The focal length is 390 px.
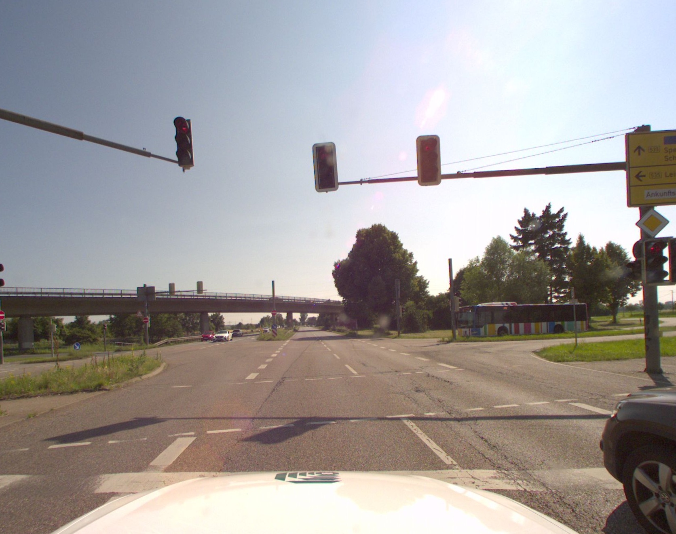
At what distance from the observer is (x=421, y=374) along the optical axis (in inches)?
457

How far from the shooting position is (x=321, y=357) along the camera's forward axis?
18.4 meters

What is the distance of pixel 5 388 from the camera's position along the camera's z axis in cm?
858

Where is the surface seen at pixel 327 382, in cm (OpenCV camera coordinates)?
(-30, 307, 1032)

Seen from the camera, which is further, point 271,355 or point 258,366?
point 271,355

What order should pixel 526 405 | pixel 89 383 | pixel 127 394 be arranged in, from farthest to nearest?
pixel 89 383
pixel 127 394
pixel 526 405

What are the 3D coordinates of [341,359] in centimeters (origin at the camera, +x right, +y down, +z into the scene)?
(13, 402, 1695)

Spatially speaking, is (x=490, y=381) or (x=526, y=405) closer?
(x=526, y=405)

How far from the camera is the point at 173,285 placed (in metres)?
40.7

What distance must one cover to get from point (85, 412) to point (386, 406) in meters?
5.64

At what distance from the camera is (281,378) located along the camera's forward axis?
11.0m

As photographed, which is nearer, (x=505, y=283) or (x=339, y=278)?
(x=505, y=283)

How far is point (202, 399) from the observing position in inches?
309

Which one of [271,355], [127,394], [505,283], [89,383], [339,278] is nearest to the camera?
[127,394]

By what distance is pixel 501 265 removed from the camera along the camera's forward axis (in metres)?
46.8

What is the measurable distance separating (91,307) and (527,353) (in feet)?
179

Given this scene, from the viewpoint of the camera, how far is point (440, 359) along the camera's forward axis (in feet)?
52.6

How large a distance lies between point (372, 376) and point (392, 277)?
4060 centimetres

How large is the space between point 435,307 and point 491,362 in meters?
67.1

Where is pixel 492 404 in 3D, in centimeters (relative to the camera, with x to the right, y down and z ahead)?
(284, 251, 729)

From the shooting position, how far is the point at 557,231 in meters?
63.8

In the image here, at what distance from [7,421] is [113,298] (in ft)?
170

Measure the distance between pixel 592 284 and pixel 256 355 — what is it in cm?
4972
